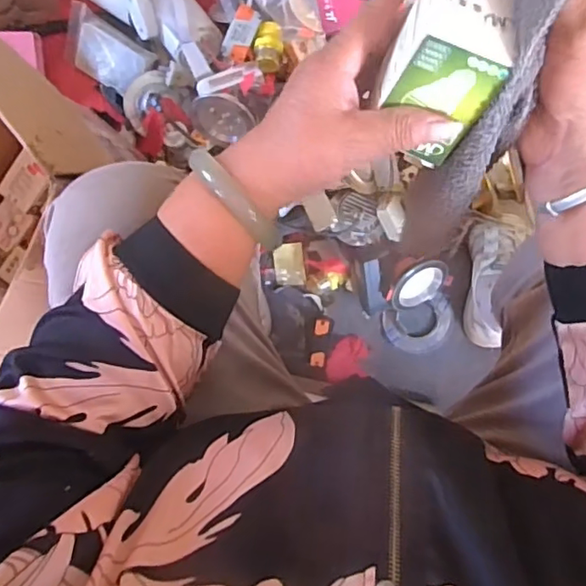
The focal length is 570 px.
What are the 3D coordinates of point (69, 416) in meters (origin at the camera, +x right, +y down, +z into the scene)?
(-0.125, 0.069, 0.321)

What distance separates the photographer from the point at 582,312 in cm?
32.1

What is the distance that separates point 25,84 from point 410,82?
40.4 centimetres

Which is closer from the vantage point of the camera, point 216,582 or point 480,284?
point 216,582

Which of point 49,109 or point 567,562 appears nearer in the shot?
point 567,562

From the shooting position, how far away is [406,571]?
0.773 feet

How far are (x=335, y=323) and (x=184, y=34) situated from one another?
17.26 inches

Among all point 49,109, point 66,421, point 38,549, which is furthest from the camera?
point 49,109

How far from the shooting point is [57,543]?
228 millimetres

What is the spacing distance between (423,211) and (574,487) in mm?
183

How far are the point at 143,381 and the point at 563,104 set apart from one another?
0.273m

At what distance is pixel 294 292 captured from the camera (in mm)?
846

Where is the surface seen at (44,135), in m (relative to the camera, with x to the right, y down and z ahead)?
(-0.215, -0.137, 0.493)

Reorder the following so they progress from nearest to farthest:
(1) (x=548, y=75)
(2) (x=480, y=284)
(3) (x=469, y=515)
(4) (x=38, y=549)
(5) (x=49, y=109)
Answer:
(4) (x=38, y=549) → (3) (x=469, y=515) → (1) (x=548, y=75) → (5) (x=49, y=109) → (2) (x=480, y=284)

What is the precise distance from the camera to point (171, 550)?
9.90 inches

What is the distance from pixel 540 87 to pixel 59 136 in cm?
40.6

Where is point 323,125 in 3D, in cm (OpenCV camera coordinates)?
(1.7, -8.9, 29.8)

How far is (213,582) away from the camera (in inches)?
9.37

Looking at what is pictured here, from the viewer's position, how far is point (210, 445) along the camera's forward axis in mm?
323

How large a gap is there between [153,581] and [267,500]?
0.062m

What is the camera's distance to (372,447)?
0.285 m

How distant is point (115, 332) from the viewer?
1.067ft

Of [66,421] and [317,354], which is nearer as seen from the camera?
[66,421]
